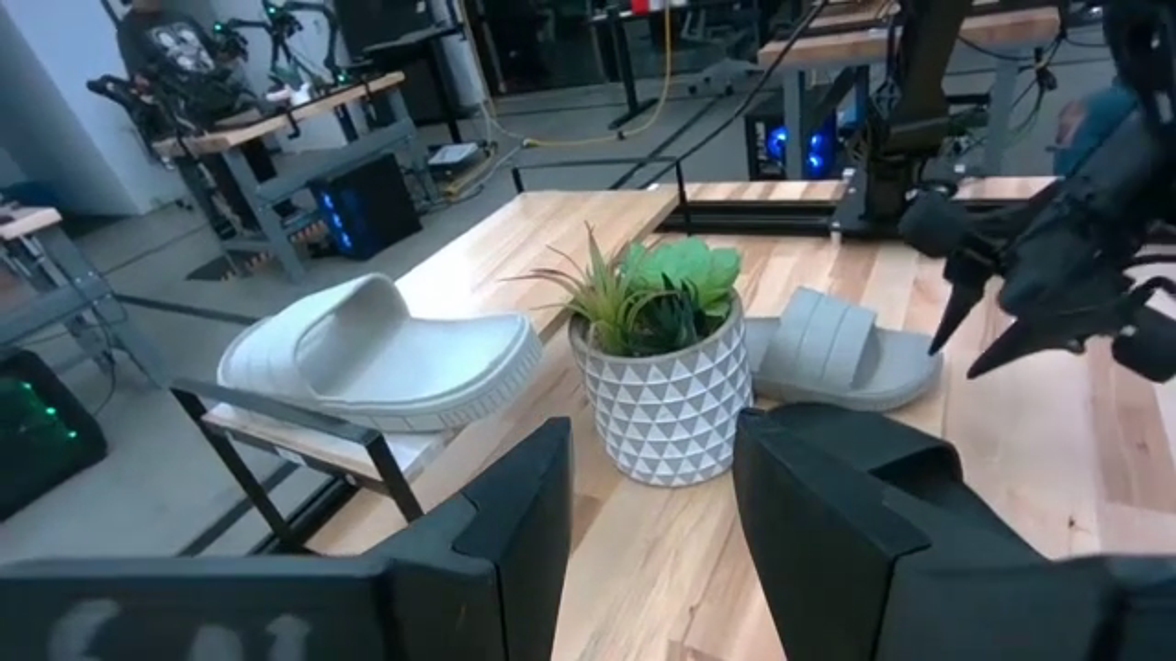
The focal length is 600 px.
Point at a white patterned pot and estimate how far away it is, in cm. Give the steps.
Location: (667, 401)
Opposite edges: (592, 405), (749, 387)
Size in pixels = sqrt((749 - 592)^2 + (405 - 387)^2) = 158 px
Real size: about 11.9 cm
Distance = focal length * real size / size in pixels = 600 * 11.9 / 158 = 45.2 cm
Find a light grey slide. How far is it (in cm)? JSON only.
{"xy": [848, 364], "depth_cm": 48.2}
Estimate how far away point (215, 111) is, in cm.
328.9
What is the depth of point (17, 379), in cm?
217.6
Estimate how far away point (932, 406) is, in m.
0.48
